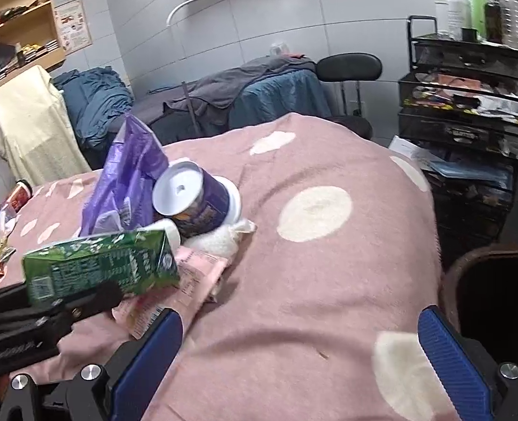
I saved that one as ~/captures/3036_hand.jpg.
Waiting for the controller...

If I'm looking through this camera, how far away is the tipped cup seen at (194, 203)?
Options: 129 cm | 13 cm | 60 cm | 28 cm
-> 28 cm
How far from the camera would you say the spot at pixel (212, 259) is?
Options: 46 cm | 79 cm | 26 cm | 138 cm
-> 26 cm
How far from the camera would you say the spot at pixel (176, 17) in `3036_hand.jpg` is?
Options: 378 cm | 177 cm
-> 177 cm
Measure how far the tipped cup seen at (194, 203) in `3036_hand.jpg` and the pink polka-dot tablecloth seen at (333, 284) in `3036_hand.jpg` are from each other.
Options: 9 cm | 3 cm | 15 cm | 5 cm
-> 15 cm
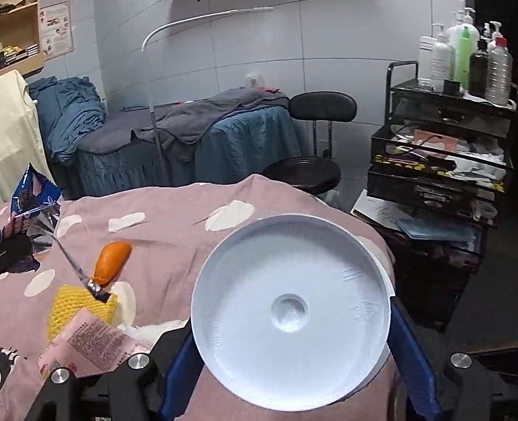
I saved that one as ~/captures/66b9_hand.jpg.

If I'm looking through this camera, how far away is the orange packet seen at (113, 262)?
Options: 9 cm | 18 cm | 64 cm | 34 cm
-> 34 cm
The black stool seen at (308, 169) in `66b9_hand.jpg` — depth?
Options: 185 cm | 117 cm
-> 117 cm
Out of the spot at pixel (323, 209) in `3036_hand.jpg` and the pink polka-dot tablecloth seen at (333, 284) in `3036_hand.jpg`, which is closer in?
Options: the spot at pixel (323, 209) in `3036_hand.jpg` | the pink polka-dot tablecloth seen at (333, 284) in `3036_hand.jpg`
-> the pink polka-dot tablecloth seen at (333, 284) in `3036_hand.jpg`
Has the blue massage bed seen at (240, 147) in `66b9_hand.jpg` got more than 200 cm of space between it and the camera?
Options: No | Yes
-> No
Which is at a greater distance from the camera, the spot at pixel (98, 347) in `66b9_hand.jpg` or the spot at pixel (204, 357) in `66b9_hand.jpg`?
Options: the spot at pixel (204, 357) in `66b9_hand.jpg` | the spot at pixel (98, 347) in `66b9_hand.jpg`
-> the spot at pixel (98, 347) in `66b9_hand.jpg`
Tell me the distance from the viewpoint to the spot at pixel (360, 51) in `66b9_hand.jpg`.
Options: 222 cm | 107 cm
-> 107 cm
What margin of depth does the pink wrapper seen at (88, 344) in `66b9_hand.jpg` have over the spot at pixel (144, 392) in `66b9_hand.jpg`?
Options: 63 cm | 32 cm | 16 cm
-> 16 cm
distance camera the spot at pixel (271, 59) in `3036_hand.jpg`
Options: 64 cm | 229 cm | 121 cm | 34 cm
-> 121 cm
